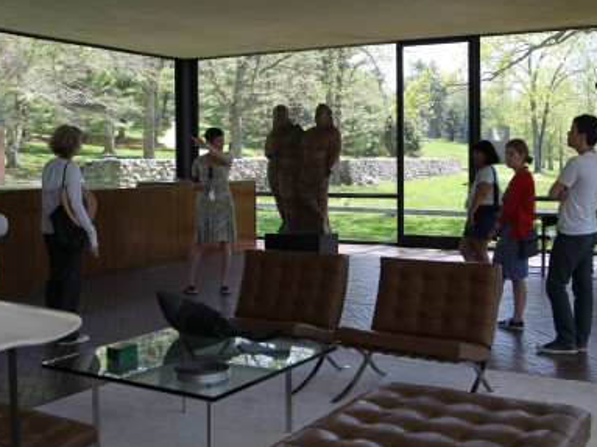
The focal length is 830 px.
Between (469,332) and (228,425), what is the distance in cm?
152

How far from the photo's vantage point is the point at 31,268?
937 centimetres

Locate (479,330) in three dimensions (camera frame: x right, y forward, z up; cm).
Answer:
(107, 492, -64)

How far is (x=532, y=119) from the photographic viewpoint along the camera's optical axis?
14000mm

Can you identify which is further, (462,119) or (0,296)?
(462,119)

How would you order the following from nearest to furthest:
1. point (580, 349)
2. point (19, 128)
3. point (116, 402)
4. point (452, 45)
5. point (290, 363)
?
point (290, 363), point (116, 402), point (580, 349), point (452, 45), point (19, 128)

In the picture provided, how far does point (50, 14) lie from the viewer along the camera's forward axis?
405 inches

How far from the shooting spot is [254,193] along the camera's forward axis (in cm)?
1309

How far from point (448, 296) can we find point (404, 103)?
863 centimetres

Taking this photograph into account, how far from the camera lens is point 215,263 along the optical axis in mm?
11508

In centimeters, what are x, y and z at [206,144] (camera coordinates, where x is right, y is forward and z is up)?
(-98, 883, 84)

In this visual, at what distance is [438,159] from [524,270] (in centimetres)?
729

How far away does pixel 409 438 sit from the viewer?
3.21m

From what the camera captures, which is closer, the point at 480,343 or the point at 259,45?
the point at 480,343

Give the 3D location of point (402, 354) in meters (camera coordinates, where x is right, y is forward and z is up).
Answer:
(0.61, 4.89, -0.77)

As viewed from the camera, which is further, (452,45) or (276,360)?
(452,45)

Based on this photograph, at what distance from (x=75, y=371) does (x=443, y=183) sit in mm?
10384

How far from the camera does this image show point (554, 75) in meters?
14.4

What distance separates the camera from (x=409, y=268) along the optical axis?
528 centimetres

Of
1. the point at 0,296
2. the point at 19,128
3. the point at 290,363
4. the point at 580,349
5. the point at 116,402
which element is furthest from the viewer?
the point at 19,128

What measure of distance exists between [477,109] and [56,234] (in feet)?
26.2

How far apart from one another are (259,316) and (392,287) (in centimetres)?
93

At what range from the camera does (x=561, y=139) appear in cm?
1389
